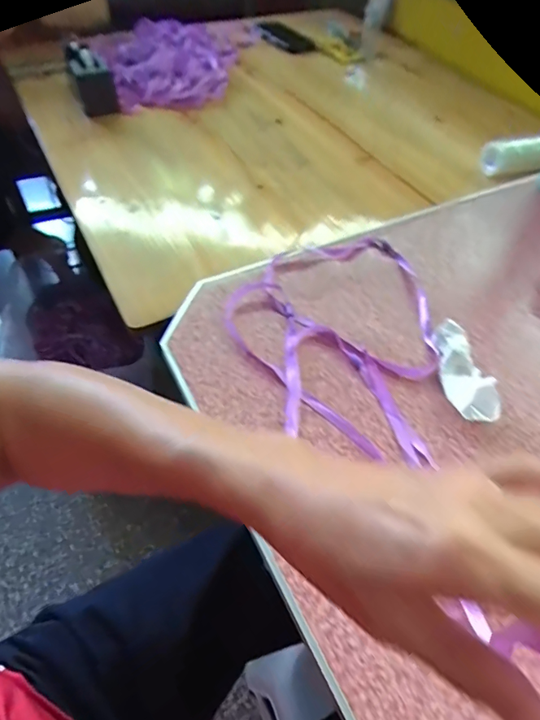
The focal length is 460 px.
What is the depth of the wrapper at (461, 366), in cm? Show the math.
Endpoints: (436, 327), (497, 421)
Actual size ≈ 10.6 cm
Apparent size = √((497 - 436)² + (421 - 327)²) = 112 px
Distance = focal length · actual size / apparent size = 460 · 10.6 / 112 = 43.5 cm
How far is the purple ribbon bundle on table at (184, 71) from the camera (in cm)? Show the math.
Endpoints: (92, 49), (258, 37)
Actual size ≈ 30.4 cm
Apparent size = √((258 - 92)² + (49 - 37)²) = 166 px
Distance = focal length · actual size / apparent size = 460 · 30.4 / 166 = 84.2 cm
